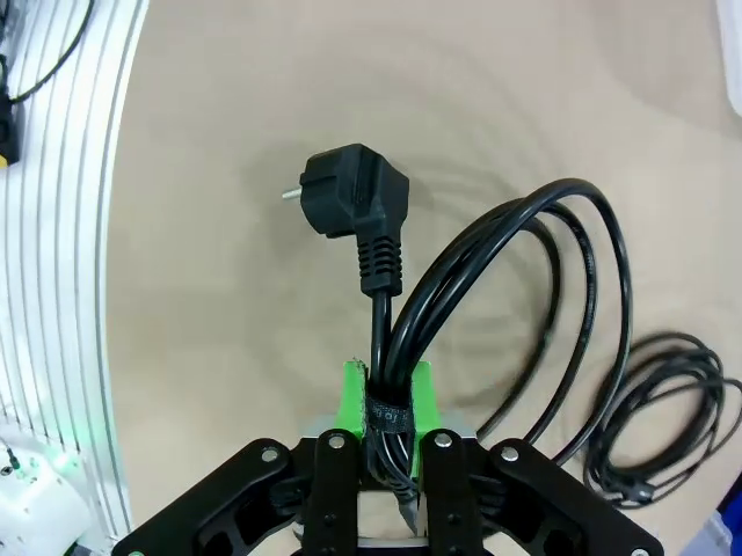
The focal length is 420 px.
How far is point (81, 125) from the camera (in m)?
0.32
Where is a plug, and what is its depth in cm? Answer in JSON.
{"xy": [354, 194], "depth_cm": 14.8}
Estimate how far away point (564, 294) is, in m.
0.23
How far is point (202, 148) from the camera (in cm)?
19.9
